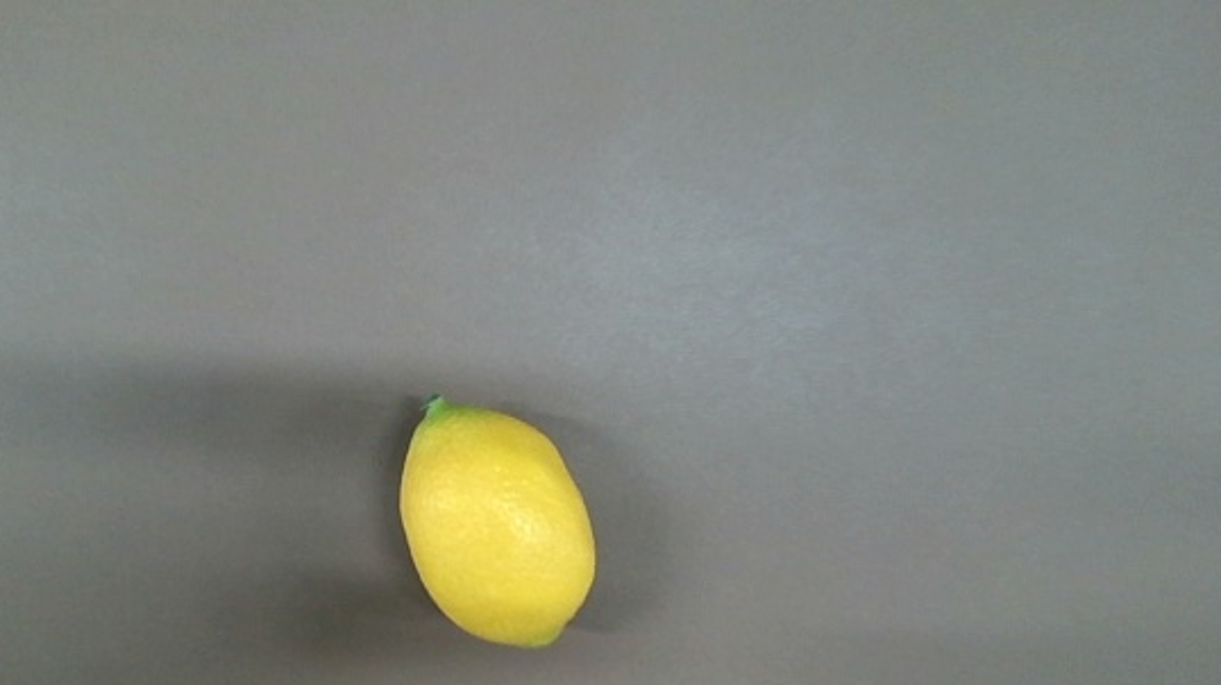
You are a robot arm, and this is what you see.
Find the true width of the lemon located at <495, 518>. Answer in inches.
2.6in.
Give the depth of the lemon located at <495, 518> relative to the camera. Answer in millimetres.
278mm.
